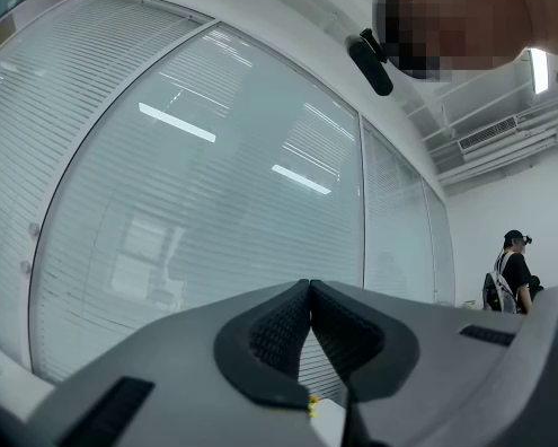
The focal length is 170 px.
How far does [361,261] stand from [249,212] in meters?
0.504

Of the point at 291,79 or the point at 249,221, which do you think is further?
the point at 291,79

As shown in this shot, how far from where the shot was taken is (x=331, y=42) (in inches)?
40.19

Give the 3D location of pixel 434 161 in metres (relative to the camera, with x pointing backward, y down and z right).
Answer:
(-1.858, -0.893, 2.387)

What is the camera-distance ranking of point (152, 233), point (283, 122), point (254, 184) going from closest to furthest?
point (152, 233) < point (254, 184) < point (283, 122)

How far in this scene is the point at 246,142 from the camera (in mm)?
525

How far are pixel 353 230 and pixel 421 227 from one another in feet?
2.888

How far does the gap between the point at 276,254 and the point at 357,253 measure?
1.218 feet

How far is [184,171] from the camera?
1.406 feet

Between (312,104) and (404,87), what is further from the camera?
(404,87)

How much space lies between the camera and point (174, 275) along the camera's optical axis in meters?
0.390

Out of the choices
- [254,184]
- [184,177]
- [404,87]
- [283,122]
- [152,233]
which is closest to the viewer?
[152,233]

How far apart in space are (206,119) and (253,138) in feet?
0.538

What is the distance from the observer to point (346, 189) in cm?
71.0

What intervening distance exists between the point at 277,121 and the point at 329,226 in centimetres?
46.1

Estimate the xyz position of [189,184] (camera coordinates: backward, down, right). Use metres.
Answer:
(-0.433, -0.098, -0.240)

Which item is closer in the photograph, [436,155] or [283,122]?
[283,122]

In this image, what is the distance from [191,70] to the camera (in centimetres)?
44.8

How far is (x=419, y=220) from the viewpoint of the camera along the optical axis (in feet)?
3.542

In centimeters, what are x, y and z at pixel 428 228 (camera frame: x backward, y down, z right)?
(-116.7, 8.9, 130.6)

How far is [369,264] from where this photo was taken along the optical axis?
2.250 feet

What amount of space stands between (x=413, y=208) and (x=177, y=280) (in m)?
1.437

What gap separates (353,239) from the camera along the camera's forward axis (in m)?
0.675
